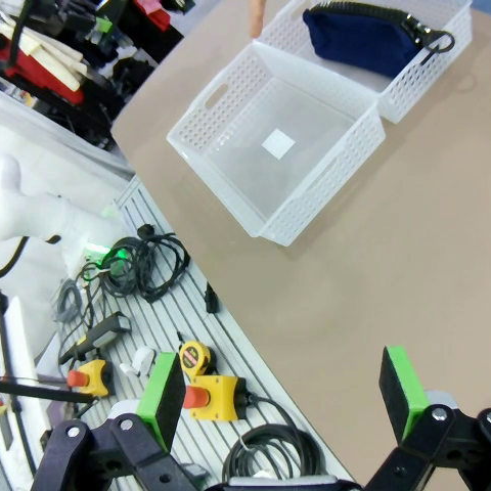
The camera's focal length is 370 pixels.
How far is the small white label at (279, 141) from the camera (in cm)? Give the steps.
Actual size ≈ 3.8 cm
Endpoints: (270, 153), (286, 134)
Size in the image = sqrt((286 - 270)^2 + (153 - 134)^2) = 25 px
Distance = focal length * actual size / size in the image = 370 * 3.8 / 25 = 56.2 cm
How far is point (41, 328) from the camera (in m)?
1.968
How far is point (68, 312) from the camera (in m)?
0.948
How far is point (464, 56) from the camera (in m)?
0.419
